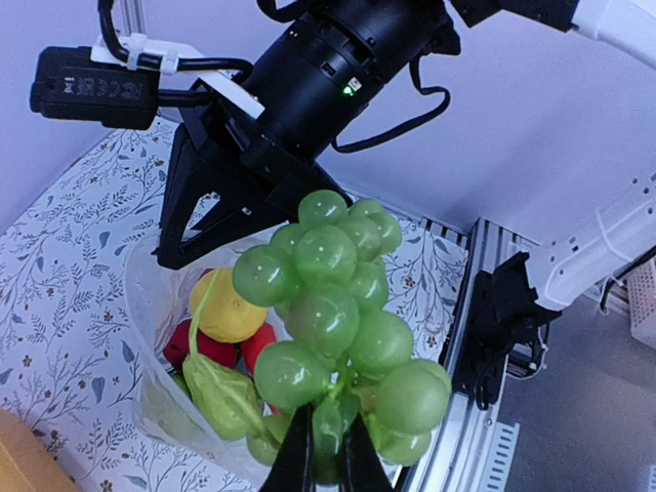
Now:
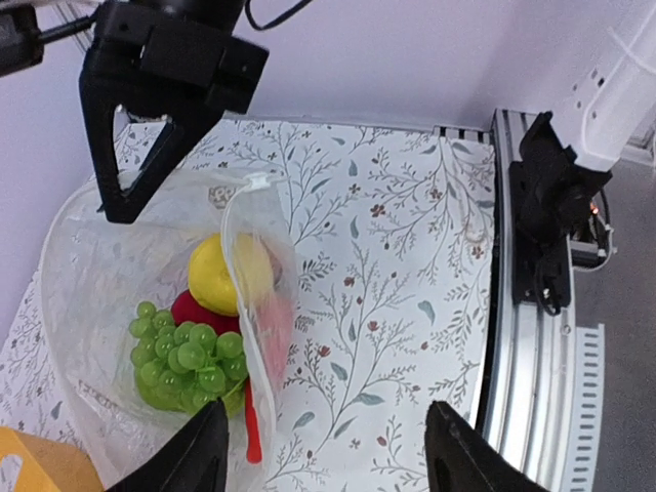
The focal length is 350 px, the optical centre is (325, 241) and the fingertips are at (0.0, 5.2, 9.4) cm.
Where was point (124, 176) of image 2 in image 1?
[185, 234]
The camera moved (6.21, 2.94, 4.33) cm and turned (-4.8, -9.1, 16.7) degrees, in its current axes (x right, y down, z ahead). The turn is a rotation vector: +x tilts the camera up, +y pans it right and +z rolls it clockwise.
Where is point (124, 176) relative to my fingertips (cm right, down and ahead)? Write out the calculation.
In image 1: (185, 234)
Lens distortion: too large to triangulate
Estimated depth ≈ 15.3 cm
Right of the camera ≈ -10.0 cm
Down from the camera ≈ -3.2 cm
From the fingertips = (right, down, depth) − fingertips = (-10.0, -3.2, 15.3) − (0.0, 5.2, 9.4) = (-10.0, -8.4, 5.9) cm
Between the fingers? no
